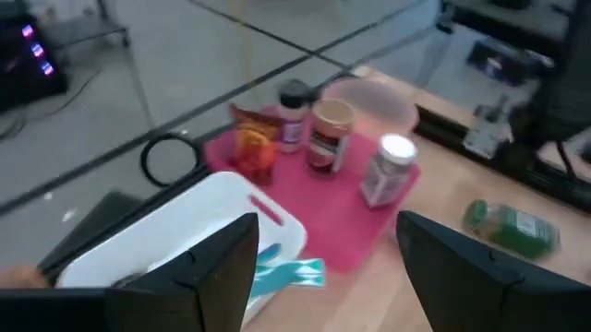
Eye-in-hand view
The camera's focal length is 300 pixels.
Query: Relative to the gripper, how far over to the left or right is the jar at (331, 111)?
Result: right 0.034 m
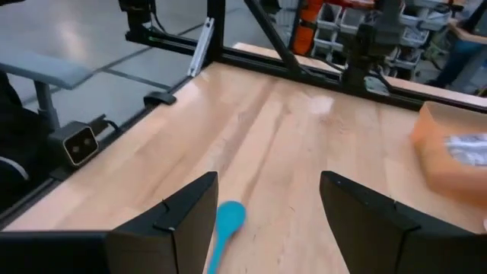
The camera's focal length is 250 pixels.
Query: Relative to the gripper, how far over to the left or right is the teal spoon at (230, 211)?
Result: left 0.028 m
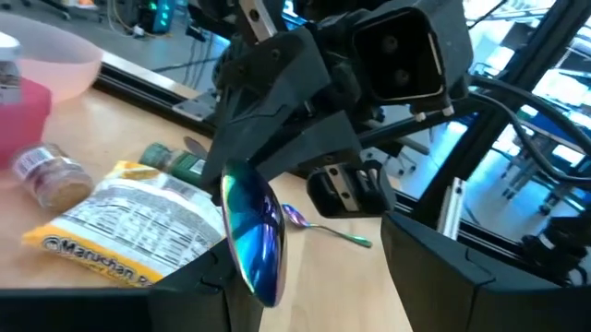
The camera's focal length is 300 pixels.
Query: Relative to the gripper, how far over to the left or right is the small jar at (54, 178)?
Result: left 0.211 m
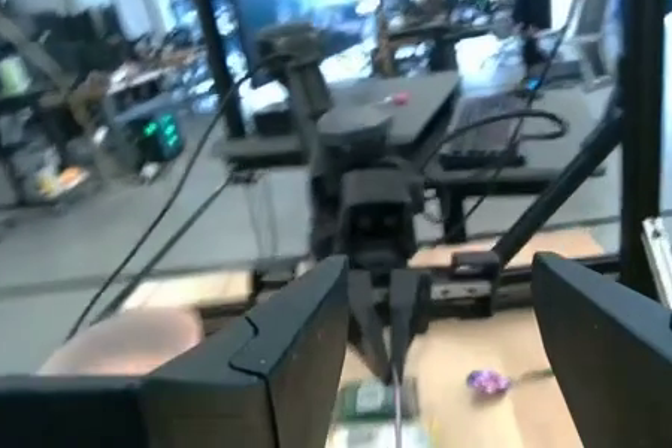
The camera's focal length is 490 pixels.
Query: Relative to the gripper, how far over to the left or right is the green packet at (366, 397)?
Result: left 0.035 m
